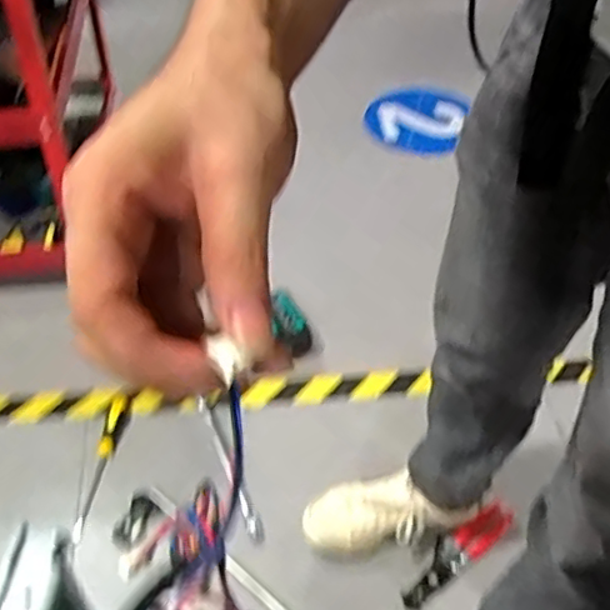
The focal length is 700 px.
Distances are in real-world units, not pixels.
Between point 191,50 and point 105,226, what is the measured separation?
0.260ft

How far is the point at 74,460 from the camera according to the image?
120.1cm

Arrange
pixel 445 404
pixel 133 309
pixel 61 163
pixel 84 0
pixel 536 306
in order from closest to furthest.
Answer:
pixel 133 309, pixel 536 306, pixel 445 404, pixel 61 163, pixel 84 0

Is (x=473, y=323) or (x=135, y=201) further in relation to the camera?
(x=473, y=323)

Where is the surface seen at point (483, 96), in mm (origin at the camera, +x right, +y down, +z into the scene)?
(149, -178, 614)

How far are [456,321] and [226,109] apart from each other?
557 mm

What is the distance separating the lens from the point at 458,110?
5.698 ft

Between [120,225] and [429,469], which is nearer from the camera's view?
[120,225]

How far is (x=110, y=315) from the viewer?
193mm

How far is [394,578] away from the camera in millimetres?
1014

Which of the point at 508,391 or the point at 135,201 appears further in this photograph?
the point at 508,391

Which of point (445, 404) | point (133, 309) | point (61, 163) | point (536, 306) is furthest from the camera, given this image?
point (61, 163)

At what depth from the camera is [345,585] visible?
994 mm

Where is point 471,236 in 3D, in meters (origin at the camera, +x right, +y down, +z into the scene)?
(0.156, -0.065, 0.686)

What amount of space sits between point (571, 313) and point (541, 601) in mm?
290

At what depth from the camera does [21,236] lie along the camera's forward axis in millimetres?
1319

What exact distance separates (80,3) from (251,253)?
4.356 feet

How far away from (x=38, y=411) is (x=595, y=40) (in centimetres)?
104.0

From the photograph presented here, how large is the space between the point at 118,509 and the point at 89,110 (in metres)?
0.933

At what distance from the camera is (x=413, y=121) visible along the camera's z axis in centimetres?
168.3

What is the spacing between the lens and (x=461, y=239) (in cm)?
70.4

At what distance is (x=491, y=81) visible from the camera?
60.0cm

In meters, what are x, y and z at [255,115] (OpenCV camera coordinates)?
(-0.016, -0.059, 0.215)
